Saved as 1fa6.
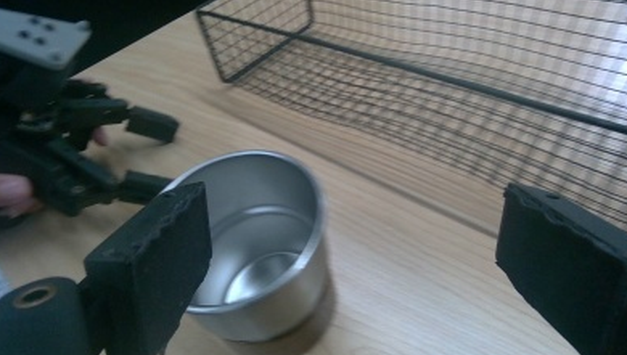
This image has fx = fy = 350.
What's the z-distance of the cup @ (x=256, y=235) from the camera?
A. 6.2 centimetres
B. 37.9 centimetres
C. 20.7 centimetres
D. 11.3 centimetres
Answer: C. 20.7 centimetres
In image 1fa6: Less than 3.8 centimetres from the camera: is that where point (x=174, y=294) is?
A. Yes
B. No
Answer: B. No
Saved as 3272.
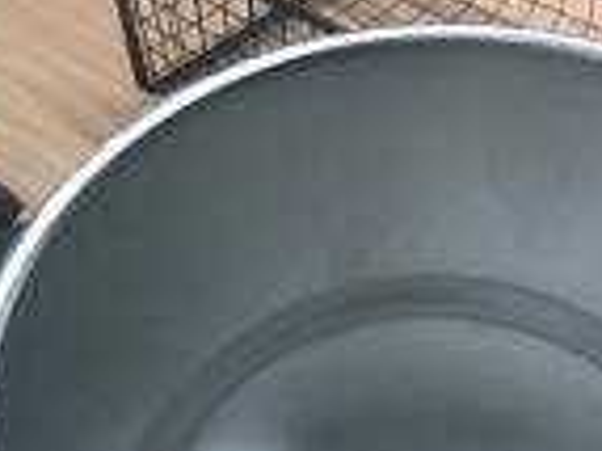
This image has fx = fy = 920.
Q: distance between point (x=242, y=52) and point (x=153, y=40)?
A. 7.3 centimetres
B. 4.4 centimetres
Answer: B. 4.4 centimetres
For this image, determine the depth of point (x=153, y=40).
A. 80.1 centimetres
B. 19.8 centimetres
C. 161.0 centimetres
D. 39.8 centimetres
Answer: D. 39.8 centimetres
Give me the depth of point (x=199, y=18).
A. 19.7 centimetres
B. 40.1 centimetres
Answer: B. 40.1 centimetres
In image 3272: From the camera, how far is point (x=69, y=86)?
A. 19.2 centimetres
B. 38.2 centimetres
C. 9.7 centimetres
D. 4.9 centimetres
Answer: B. 38.2 centimetres
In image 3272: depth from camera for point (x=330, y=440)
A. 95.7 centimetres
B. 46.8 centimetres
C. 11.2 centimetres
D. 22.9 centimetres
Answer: C. 11.2 centimetres
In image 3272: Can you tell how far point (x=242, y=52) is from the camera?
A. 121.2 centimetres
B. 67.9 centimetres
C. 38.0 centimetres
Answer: C. 38.0 centimetres
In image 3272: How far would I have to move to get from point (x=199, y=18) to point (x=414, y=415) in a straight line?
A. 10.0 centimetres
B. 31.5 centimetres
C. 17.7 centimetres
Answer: B. 31.5 centimetres
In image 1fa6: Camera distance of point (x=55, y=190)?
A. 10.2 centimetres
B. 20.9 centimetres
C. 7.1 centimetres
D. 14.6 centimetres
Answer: B. 20.9 centimetres
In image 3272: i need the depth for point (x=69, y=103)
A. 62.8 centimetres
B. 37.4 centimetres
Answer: B. 37.4 centimetres
